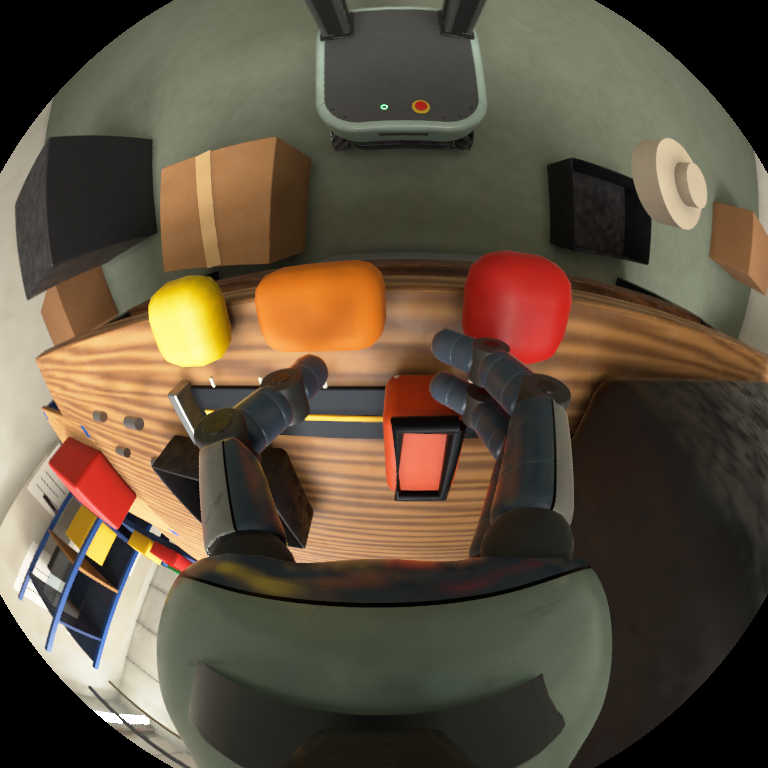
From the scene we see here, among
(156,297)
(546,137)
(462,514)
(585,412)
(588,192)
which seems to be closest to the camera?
(156,297)

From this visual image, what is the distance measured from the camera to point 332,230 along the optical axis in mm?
860

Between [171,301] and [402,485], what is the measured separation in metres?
0.21

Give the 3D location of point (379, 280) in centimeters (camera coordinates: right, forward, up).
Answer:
(-0.2, 13.4, 5.6)

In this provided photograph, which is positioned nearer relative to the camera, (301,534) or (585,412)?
(585,412)

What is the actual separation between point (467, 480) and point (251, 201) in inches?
31.65

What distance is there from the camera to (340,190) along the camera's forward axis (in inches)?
30.39

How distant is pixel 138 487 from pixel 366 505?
611 millimetres

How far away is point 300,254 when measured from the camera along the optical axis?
914 millimetres

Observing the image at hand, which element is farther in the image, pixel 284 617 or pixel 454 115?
pixel 454 115

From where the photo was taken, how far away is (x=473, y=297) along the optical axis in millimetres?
132

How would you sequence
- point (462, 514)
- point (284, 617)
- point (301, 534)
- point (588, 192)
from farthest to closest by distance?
point (588, 192)
point (462, 514)
point (301, 534)
point (284, 617)

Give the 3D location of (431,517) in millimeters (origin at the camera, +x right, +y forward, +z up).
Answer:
(65, 325, -182)

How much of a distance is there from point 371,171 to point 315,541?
3.583 feet

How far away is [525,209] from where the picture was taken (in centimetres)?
75.2

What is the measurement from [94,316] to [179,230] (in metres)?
1.11

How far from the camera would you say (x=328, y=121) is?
0.46 meters

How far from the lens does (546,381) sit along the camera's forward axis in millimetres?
74

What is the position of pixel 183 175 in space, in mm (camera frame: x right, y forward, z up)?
(-617, 458, 642)

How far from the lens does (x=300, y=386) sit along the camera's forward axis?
103mm

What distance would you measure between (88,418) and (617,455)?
81.3 cm

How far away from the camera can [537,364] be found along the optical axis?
0.19 metres

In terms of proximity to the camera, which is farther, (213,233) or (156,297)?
(213,233)
